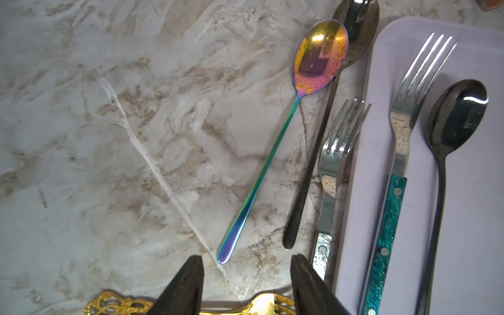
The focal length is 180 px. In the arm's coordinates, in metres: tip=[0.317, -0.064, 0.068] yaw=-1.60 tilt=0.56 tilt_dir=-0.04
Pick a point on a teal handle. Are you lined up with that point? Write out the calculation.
Teal handle: pixel (230, 241)
Going straight down, the gripper lands at: (248, 232)
Offset right in the image ~ -0.016 m
Offset up in the image ~ -0.006 m
Image right, in the arm's axes = (cos(yaw), sin(yaw)) = (cos(-1.60), sin(-1.60)) = (-0.029, -1.000)
Image up, in the arm's axes = (-sin(yaw), cos(yaw)) = (1.000, -0.029)
Move = offset right * image right + offset up * image up = -0.016 * (-0.029, -1.000) + (-0.006) * (1.000, -0.029) = (-0.006, 0.016) m
Target = tip + move = (0.317, -0.064) + (-0.006, 0.016) = (0.311, -0.048) m
Distance to move = sqrt((-0.006)**2 + 0.016**2) = 0.017 m
Lined up (within 0.02 m)? 0.017 < 0.02, so yes
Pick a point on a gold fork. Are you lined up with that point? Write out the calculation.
Gold fork: pixel (111, 303)
Going straight down, the gripper lands at: (248, 232)
Offset right in the image ~ -0.117 m
Offset up in the image ~ -0.055 m
Image right, in the arm's axes = (cos(yaw), sin(yaw)) = (cos(-1.60), sin(-1.60)) = (-0.029, -1.000)
Image up, in the arm's axes = (-sin(yaw), cos(yaw)) = (1.000, -0.029)
Move = offset right * image right + offset up * image up = -0.117 * (-0.029, -1.000) + (-0.055) * (1.000, -0.029) = (-0.052, 0.119) m
Target = tip + move = (0.317, -0.064) + (-0.052, 0.119) = (0.265, 0.055) m
Distance to move = sqrt((-0.052)**2 + 0.119**2) = 0.130 m
Lined up (within 0.02 m)? 0.130 >= 0.02, so no
